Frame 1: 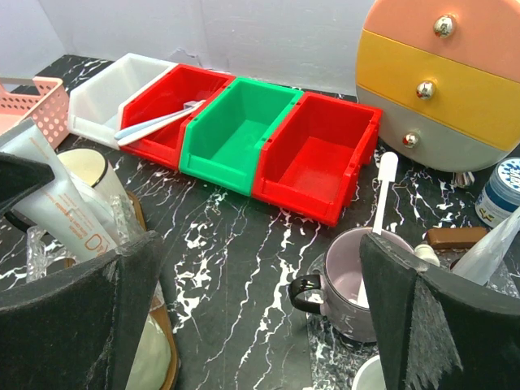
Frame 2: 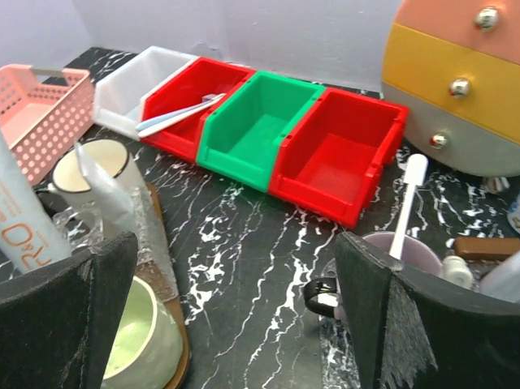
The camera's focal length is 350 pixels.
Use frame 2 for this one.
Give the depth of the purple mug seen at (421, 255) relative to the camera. 31.9 cm
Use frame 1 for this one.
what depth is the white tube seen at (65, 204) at 26.6 cm
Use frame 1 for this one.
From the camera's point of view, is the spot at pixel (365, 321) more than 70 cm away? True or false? false
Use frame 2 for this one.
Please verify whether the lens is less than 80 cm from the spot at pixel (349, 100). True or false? true
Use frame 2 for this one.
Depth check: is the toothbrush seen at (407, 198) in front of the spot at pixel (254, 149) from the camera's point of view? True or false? true
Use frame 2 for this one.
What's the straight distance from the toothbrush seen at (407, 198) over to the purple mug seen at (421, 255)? 5.2 cm
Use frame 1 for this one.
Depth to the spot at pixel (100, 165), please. 39.6 cm
